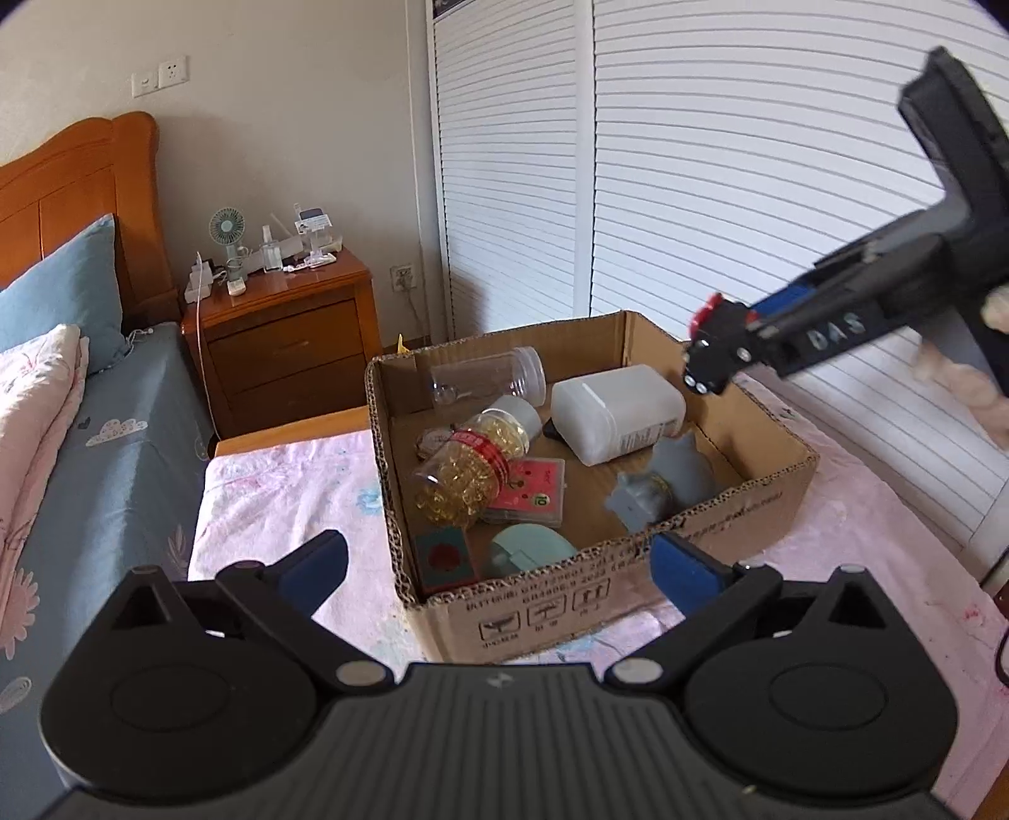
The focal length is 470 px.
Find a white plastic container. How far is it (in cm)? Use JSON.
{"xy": [611, 414], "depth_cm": 30.9}
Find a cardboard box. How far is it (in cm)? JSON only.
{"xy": [489, 622], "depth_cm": 20.3}
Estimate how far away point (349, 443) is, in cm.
39.6
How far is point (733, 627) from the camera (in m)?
0.07
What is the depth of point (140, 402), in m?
0.66
